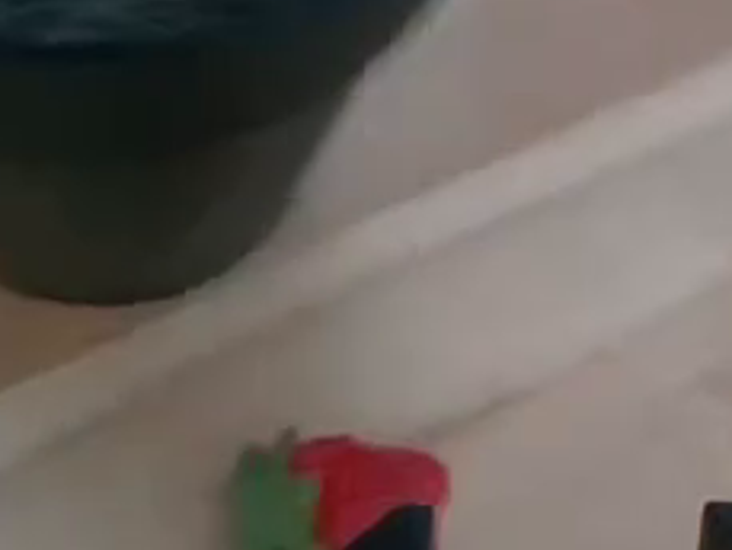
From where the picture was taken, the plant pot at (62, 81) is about 12 cm away.
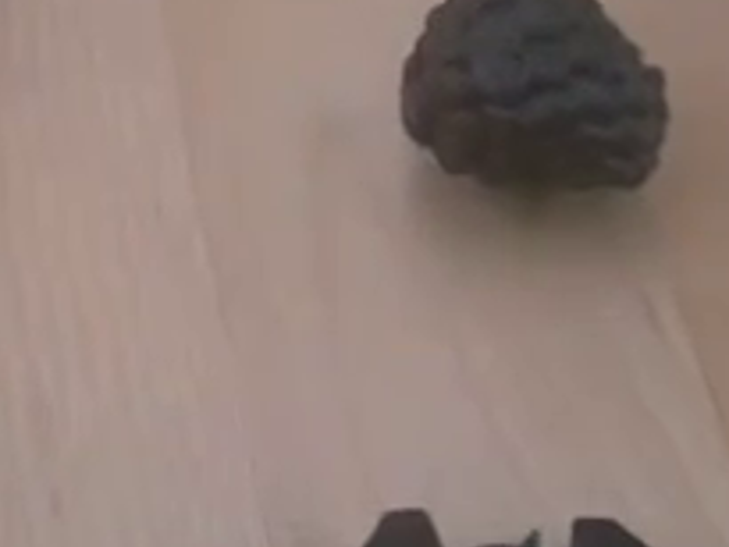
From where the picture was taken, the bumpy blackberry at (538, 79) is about 11 cm away.
